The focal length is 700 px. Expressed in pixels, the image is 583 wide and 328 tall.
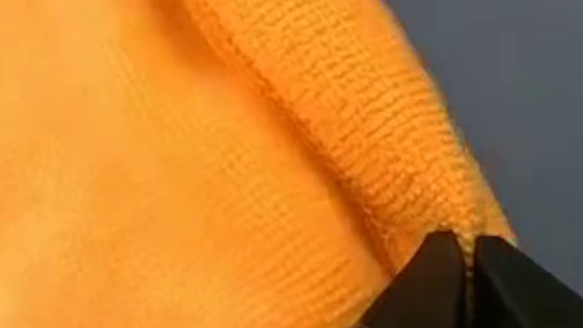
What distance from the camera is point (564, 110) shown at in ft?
0.453

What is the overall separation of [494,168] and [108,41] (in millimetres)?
82

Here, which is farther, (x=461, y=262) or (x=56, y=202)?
(x=56, y=202)

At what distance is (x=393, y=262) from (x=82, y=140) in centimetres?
6.6

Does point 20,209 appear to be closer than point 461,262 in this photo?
No

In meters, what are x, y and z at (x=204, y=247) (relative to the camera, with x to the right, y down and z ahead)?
(-0.014, 0.014, 0.122)

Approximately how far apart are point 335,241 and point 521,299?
41mm

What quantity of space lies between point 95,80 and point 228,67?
0.091 feet

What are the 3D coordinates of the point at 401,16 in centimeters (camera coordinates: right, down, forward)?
(2.5, -3.3, 15.5)

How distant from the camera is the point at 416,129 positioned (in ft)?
0.361

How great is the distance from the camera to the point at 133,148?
13.6 centimetres

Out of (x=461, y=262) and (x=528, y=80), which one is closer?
(x=461, y=262)

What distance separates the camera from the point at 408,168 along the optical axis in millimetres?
109

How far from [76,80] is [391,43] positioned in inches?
2.63

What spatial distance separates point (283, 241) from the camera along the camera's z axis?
0.117 m

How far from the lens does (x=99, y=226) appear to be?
0.131 meters

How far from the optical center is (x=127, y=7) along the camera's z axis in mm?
149

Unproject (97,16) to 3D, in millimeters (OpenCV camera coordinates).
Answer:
(-39, -31, 150)

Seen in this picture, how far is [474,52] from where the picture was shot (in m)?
0.147

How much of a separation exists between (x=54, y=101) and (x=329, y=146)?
0.062 meters

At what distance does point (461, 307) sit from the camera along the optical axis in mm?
82
